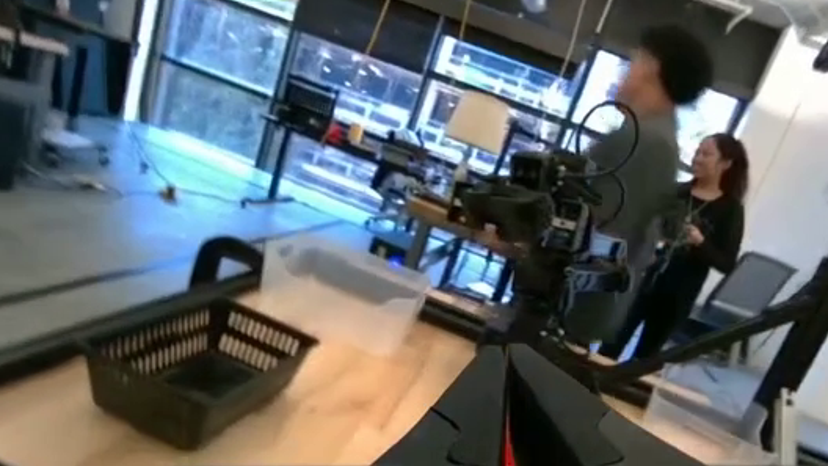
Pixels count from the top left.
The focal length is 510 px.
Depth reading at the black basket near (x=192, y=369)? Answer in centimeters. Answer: 44.5 centimeters
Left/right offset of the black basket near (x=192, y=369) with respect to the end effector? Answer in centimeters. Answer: 24.4 centimeters to the left
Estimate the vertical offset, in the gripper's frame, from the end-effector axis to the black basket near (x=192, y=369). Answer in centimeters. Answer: 17.1 centimeters down
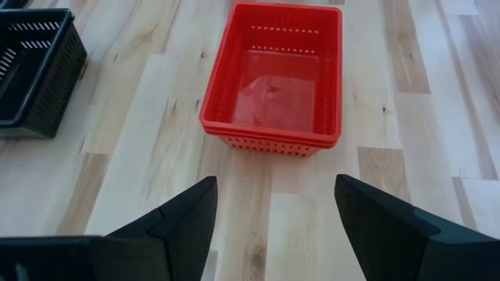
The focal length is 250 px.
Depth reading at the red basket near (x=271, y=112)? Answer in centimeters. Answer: 28.6 centimeters
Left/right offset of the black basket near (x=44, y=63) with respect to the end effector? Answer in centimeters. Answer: 22.4 centimeters to the left
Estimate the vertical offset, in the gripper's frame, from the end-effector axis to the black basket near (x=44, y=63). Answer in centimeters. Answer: 4.4 centimeters up
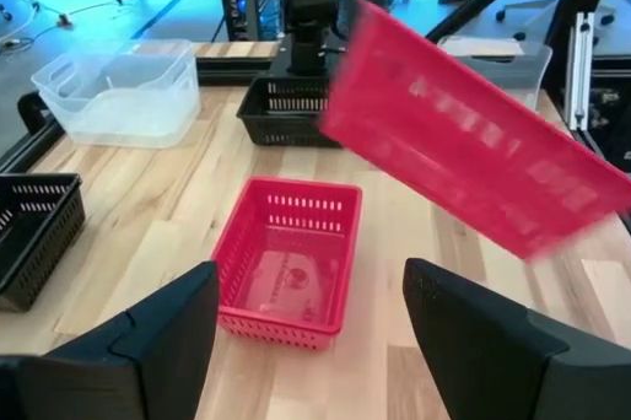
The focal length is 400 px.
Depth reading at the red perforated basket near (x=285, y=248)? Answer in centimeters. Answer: 40.8 centimeters
